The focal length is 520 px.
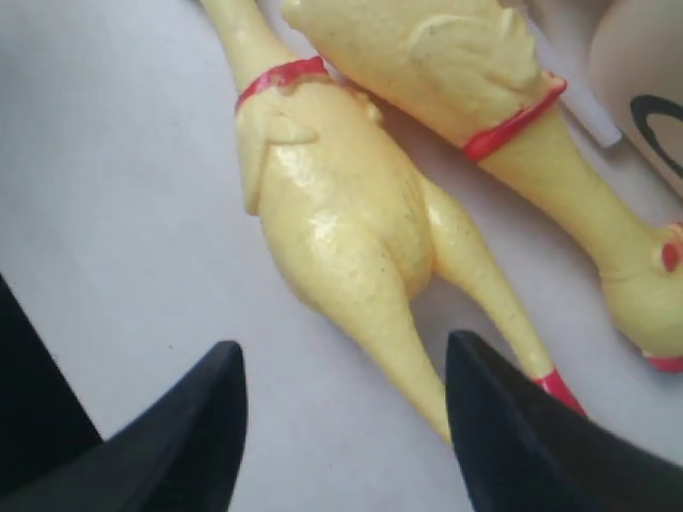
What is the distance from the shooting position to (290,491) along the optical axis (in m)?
0.298

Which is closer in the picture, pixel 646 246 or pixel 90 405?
pixel 646 246

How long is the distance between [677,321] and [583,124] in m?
0.109

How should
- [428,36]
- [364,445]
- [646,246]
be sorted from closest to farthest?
[428,36], [646,246], [364,445]

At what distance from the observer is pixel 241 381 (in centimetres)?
11.5

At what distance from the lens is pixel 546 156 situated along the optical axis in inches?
9.18

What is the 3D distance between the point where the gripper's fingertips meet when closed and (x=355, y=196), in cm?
11.0

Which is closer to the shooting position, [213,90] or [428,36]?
[428,36]

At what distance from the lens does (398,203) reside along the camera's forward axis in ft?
0.728

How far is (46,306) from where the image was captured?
306mm

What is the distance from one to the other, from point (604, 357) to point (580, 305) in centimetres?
3.0

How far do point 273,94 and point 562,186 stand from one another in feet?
0.452

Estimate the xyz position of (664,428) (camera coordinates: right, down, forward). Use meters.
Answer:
(0.171, 0.103, 0.279)

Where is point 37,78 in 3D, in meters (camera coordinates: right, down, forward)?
(-0.177, -0.091, 0.312)

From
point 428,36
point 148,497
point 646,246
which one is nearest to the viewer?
point 148,497

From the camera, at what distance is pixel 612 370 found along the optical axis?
0.281 metres

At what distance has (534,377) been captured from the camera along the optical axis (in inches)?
9.05

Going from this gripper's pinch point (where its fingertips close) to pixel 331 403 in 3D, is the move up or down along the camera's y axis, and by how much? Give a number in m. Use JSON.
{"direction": "down", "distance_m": 0.061}

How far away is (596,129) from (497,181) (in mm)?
56

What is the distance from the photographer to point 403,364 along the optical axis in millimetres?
203

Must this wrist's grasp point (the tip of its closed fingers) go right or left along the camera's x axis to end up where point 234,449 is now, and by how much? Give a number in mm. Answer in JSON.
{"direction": "left", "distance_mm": 23}

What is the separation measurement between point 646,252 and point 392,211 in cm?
12.5

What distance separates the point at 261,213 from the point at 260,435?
141 millimetres

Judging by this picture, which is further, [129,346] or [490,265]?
[129,346]

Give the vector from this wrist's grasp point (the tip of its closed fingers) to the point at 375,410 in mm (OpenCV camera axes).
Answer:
(18, 64, 172)

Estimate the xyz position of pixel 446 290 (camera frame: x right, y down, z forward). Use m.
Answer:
(0.058, 0.031, 0.288)

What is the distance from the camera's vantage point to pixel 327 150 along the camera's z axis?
0.734 feet
